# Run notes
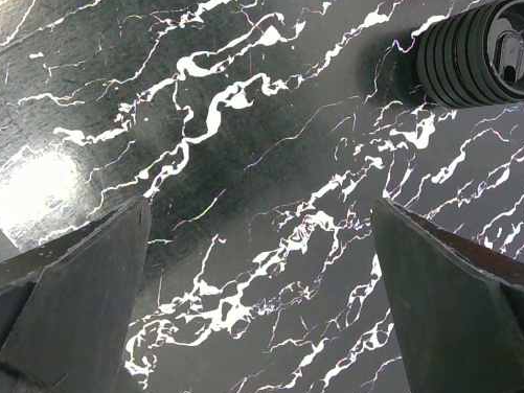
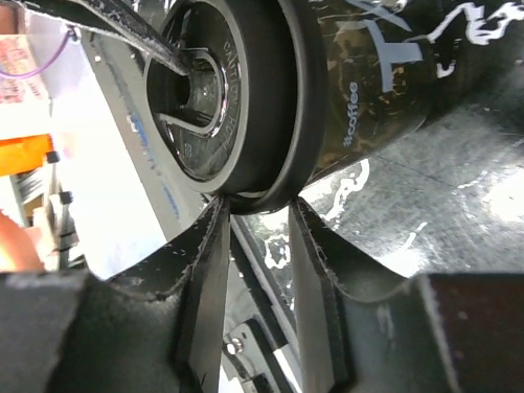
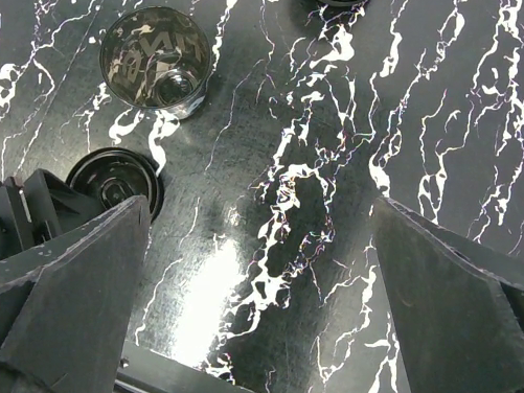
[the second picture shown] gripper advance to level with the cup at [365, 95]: 22 millimetres
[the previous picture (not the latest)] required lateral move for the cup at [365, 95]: Right
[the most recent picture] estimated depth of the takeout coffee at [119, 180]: 398 millimetres
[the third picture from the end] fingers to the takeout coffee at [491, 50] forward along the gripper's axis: 198 millimetres
